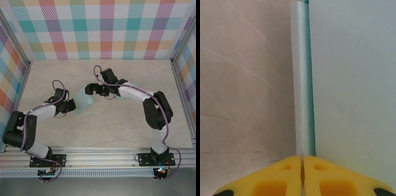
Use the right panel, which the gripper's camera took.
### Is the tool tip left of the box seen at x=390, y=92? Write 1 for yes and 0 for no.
1

